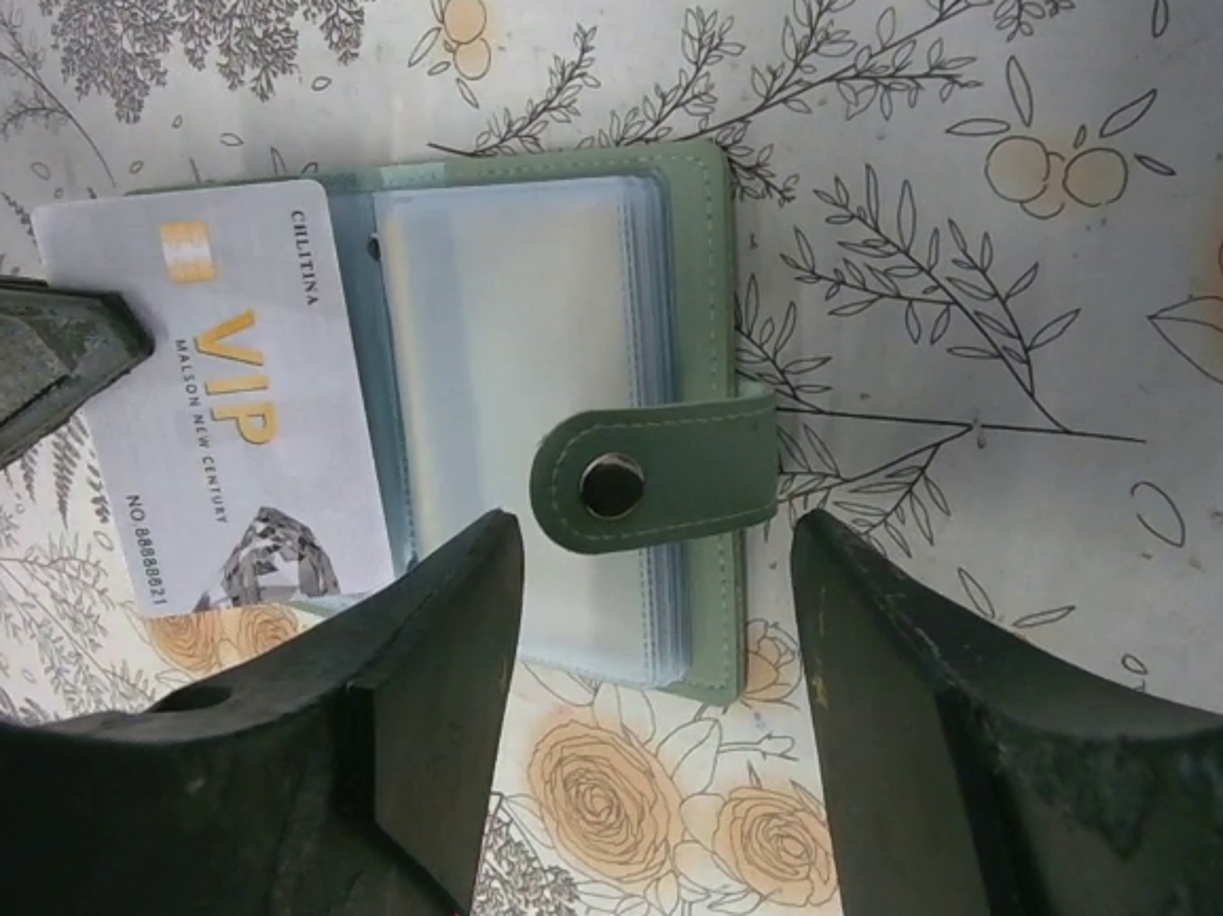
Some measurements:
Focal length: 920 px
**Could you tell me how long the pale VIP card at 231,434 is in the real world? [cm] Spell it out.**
eight centimetres

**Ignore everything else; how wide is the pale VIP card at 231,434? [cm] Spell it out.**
six centimetres

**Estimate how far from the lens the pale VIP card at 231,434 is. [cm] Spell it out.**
eighteen centimetres

